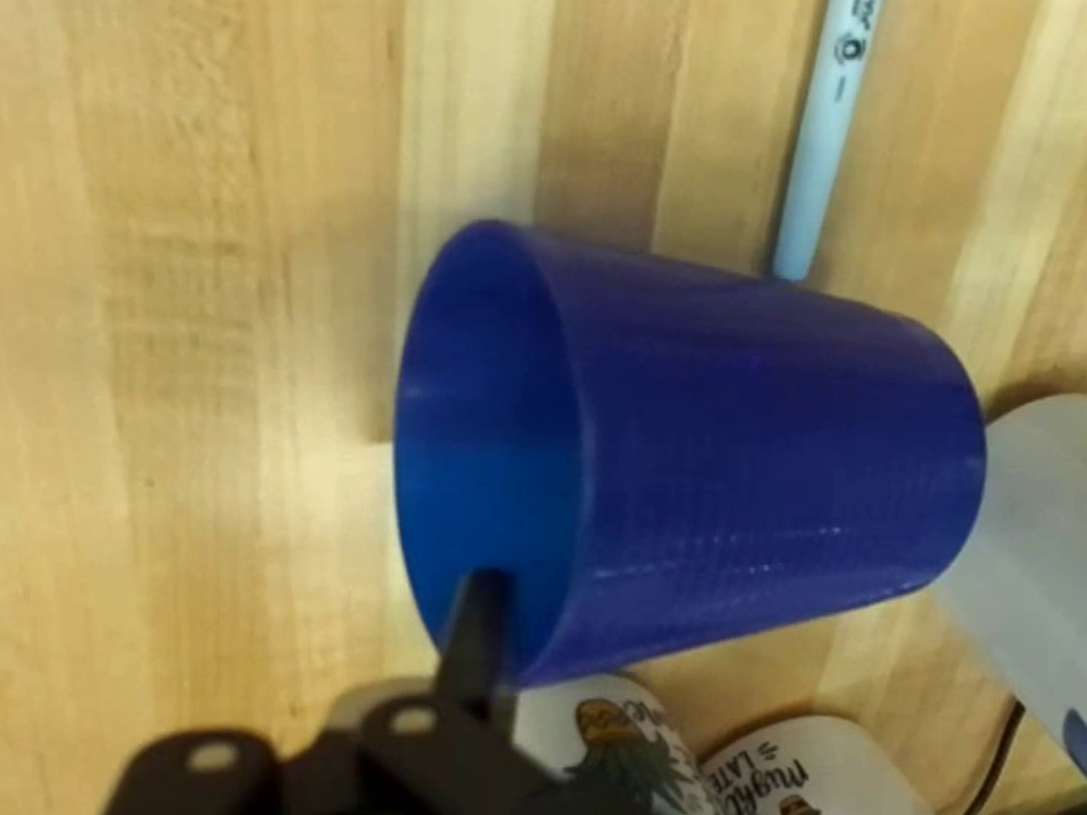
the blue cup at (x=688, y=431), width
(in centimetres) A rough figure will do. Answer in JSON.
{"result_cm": 7}
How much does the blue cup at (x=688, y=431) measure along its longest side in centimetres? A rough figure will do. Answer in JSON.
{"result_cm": 11}
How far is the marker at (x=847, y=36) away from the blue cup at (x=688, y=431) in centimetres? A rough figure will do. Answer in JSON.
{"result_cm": 10}
